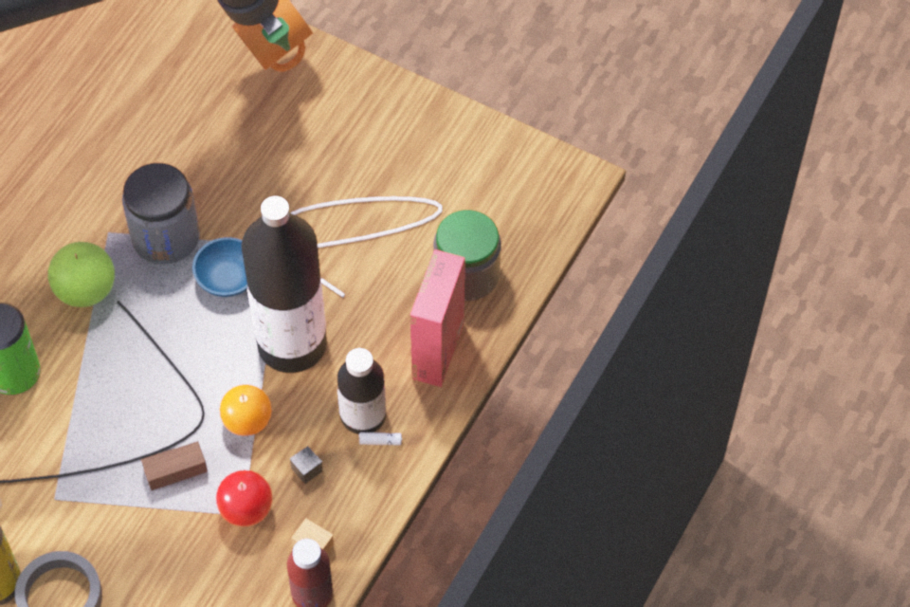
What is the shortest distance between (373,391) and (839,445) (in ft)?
3.547

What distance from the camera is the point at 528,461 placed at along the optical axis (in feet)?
6.323

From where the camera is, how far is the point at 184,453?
2546mm

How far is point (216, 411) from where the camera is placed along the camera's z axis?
2607mm

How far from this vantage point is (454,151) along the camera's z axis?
2.802m

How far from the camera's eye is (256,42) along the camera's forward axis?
2747mm

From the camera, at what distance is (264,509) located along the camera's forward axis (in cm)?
249.8

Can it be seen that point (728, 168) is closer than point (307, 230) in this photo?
Yes

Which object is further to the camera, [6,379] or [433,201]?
[433,201]

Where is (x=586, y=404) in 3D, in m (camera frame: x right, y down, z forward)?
(0.122, 0.094, 1.970)

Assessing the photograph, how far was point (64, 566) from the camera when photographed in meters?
2.501

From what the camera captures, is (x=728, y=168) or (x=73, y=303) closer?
(x=728, y=168)

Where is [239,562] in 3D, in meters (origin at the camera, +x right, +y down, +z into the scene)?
(-0.254, 0.306, 2.508)

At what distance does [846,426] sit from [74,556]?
53.92 inches

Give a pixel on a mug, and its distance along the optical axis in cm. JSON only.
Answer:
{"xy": [273, 50], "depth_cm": 275.8}

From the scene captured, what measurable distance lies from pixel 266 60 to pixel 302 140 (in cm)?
12.0

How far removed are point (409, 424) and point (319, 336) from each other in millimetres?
154

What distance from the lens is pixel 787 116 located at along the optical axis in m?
2.319
